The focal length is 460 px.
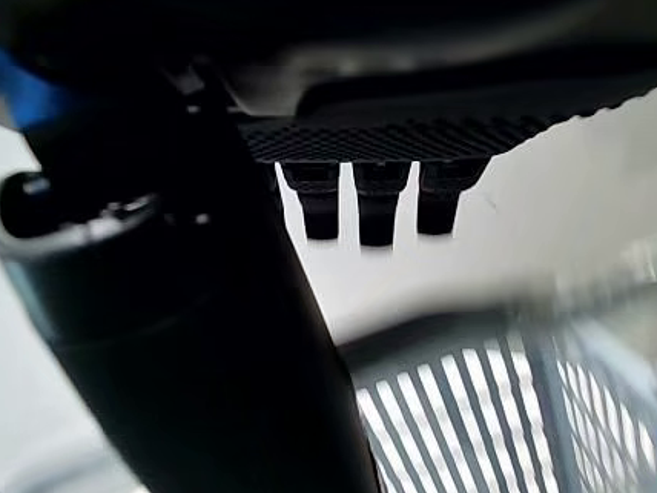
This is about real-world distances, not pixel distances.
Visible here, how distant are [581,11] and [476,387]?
287 mm

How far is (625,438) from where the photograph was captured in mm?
237

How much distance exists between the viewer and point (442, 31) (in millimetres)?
51

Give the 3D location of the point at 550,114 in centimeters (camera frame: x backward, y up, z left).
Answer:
(-6.6, 1.8, -3.1)

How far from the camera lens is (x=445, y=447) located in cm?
31.4

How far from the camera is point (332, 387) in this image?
66mm

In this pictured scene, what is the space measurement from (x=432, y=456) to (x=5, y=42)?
0.34m

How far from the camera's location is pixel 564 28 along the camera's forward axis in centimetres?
5.1

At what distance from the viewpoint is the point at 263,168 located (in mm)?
73

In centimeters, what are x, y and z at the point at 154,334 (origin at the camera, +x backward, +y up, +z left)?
(-5.3, -1.0, 2.0)

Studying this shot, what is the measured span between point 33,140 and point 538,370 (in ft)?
1.04

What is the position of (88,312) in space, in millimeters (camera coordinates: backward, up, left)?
(-52, -7, 26)

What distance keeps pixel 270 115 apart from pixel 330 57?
0.044 feet

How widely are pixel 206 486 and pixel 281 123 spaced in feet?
0.17

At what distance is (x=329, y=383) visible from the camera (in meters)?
0.07

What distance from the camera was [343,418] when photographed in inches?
2.63

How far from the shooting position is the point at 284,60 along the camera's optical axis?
55 millimetres
